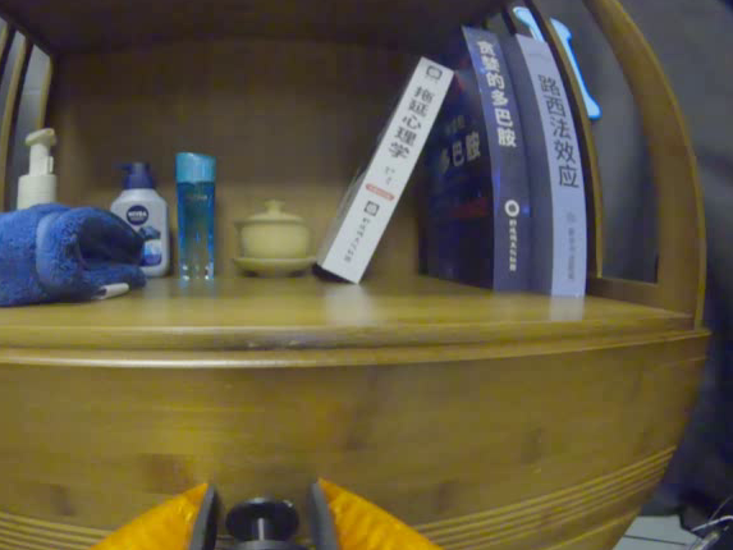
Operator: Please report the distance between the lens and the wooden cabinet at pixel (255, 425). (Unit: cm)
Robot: 13.8
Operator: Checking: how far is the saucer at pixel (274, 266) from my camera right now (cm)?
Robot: 40.0
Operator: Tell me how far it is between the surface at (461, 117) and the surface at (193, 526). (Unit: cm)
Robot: 38.8
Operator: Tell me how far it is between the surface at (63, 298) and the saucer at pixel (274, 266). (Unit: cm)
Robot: 22.8
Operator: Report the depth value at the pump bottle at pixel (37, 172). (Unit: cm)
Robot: 33.9
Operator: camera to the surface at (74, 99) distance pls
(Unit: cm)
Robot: 42.0
